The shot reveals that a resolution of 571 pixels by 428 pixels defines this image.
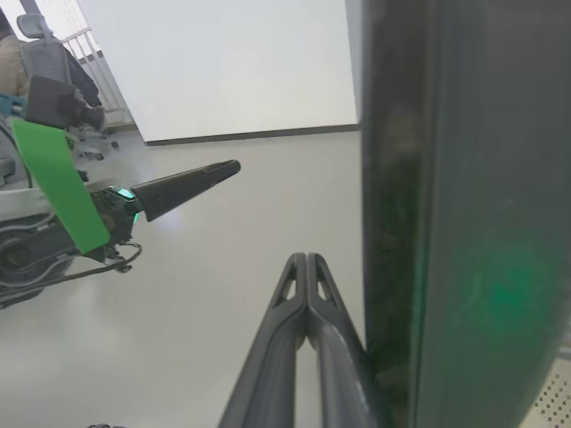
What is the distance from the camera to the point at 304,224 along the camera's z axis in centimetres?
91.1

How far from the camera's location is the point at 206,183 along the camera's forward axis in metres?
0.270

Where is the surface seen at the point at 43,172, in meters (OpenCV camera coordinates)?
(-0.165, -0.028, 0.201)

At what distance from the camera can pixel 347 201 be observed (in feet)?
3.219

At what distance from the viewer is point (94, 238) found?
223mm

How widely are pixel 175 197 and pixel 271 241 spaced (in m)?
0.634

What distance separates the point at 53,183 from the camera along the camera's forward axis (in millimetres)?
205

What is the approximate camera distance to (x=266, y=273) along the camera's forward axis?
0.768 m

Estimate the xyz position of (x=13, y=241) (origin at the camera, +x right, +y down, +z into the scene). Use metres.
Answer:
(-0.198, 0.020, 0.213)

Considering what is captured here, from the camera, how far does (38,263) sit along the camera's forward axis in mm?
216

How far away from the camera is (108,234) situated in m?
0.231

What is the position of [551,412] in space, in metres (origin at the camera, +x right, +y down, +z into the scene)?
(0.364, 0.272, 0.364)

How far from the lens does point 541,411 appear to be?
379 millimetres

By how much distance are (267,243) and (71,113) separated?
68.2cm
